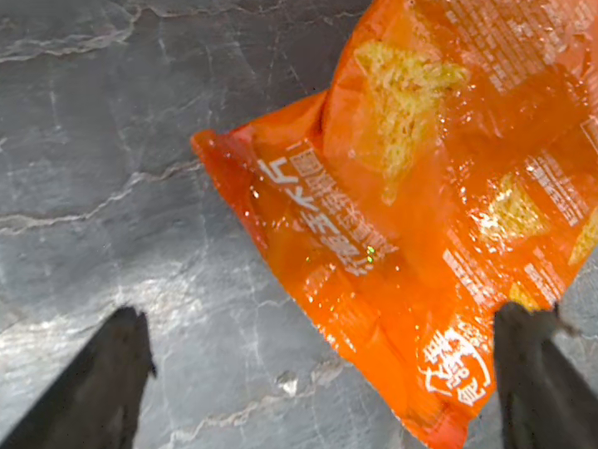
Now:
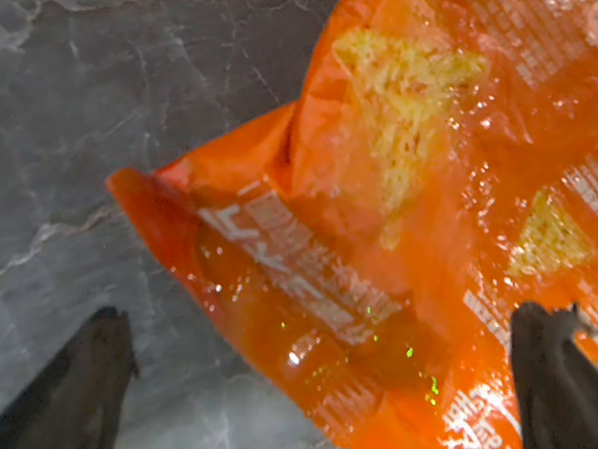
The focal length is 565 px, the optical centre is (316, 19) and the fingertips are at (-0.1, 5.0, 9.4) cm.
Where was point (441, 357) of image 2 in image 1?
[423, 298]
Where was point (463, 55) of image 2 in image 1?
[449, 65]
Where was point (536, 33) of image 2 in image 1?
[505, 52]
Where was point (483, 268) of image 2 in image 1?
[460, 234]
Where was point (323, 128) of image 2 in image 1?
[346, 108]
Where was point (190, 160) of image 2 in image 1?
[252, 125]
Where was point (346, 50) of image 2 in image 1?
[364, 55]
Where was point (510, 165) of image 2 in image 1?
[483, 153]
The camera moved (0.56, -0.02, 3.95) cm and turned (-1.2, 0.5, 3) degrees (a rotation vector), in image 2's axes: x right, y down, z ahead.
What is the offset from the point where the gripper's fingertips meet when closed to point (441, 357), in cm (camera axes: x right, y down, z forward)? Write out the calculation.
In image 1: (423, 298)
Lens distortion: small
Corrected for the turn = (423, 298) rotated by (1.2, -0.5, -3) degrees = (431, 277)
Parallax in y = 277 − 357 = -80 px
Pixels from centre = 277 − 19 = 258 px
Depth = (focal length × move down − pixels from centre × move ahead) ÷ parallax = (565 × (-0.02) − 258 × 3.95) ÷ (-80) = (-11.3 − 1019.1) ÷ (-80) = -1030.4 ÷ (-80) = 12.9 cm
Right of the camera ≈ 2.8 cm
Down from the camera ≈ 7.2 cm
Offset = (right, down, depth) − fingertips = (2.8, 7.2, 12.9) − (-0.1, 5.0, 9.4) = (2.9, 2.2, 3.5) cm
Between the fingers? no
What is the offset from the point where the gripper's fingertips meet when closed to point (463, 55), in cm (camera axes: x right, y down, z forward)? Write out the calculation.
In image 1: (449, 65)
Lens distortion: small
Corrected for the turn = (449, 65) rotated by (1.2, -0.5, -3) degrees = (446, 46)
Parallax in x = 446 − 463 = -17 px
Pixels from centre = 446 − 316 = 130 px
Depth = (focal length × move right − pixels from centre × move ahead) ÷ parallax = (565 × 0.56 − 130 × 3.95) ÷ (-17) = (316.4 − 513.5) ÷ (-17) = -197.1 ÷ (-17) = 11.6 cm
Right of the camera = (x − centre x) × depth ÷ focal length = (463 − 316) × 11.6 ÷ 565 = 3.0 cm
Down from the camera = (y − centre y) × depth ÷ focal length = (55 − 19) × 11.6 ÷ 565 = 0.7 cm
Offset = (right, down, depth) − fingertips = (3.0, 0.7, 11.6) − (-0.1, 5.0, 9.4) = (3.1, -4.3, 2.2) cm
Between the fingers? no
